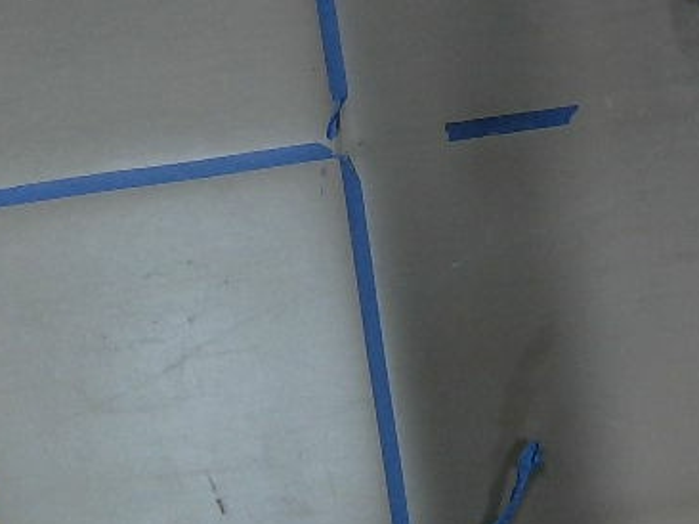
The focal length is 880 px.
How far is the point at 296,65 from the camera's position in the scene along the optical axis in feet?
1.595

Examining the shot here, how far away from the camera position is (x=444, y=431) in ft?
1.701

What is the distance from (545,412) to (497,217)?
118 mm

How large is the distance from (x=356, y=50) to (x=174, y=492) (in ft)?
0.904

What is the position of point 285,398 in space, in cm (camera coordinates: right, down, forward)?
(-3.7, 7.9, 51.7)

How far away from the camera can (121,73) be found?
19.22 inches

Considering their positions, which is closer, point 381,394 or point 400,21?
point 400,21

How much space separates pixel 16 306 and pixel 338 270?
0.184m

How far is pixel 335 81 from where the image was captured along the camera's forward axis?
0.487m

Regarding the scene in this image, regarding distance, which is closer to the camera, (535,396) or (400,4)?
(400,4)

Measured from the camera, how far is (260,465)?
1.717 ft

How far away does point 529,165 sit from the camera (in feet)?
1.618

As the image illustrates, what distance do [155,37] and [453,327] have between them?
233 millimetres

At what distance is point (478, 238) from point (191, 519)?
235mm

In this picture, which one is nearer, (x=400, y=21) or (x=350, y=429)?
(x=400, y=21)

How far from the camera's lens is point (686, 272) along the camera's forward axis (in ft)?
1.645

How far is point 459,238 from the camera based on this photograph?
500 mm

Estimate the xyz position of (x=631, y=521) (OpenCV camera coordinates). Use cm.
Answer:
(16.8, 15.4, 52.6)

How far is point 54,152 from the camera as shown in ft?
1.626

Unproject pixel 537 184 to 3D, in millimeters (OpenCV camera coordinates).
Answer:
(106, -44, 495)

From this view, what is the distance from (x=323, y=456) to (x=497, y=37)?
10.22 inches
